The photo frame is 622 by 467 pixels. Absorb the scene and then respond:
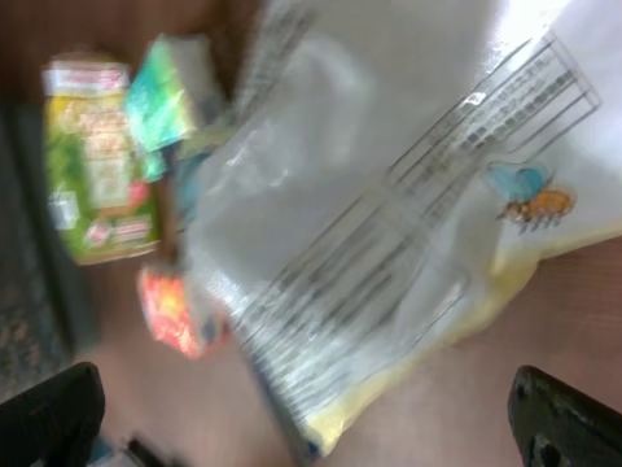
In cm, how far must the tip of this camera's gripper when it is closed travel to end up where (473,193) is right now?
8.4

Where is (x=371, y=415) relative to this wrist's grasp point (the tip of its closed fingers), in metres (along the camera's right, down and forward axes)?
(0.030, 0.051, 0.102)

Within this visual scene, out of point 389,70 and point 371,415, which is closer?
point 389,70

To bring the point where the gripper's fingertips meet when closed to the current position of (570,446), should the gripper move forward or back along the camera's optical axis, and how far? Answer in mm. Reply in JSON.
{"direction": "back", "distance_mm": 20}

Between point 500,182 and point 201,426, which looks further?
point 201,426

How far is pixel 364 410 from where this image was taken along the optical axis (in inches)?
7.85

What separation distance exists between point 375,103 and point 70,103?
0.22 metres

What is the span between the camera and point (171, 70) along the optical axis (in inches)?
8.06

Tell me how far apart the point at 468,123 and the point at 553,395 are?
0.279 feet

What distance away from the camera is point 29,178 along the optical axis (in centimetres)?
47.8

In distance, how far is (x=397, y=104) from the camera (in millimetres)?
151

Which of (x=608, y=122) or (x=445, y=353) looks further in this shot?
(x=445, y=353)

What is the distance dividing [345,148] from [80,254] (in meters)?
0.22

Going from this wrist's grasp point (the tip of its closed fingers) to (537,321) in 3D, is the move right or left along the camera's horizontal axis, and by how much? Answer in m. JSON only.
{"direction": "right", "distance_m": 0.073}

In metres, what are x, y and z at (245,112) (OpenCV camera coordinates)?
(-0.033, -0.061, 0.210)

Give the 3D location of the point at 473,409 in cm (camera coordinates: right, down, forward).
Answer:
(6.0, 6.5, 15.7)

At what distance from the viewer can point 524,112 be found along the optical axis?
12.2 cm

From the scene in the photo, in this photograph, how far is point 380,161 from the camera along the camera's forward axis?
16.1 cm

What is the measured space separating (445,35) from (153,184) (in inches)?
9.29

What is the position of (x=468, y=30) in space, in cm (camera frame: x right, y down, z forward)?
(4.8, -6.2, 12.8)

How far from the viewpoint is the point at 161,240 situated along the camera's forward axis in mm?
318

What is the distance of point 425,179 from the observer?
148mm

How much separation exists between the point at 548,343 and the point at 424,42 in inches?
4.12

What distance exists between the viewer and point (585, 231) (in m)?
0.12

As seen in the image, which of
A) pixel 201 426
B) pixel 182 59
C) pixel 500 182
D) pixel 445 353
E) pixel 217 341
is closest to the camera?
pixel 500 182

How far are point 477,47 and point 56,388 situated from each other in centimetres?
14.0

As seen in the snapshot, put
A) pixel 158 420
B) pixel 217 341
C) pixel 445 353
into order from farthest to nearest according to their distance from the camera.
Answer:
pixel 158 420
pixel 217 341
pixel 445 353
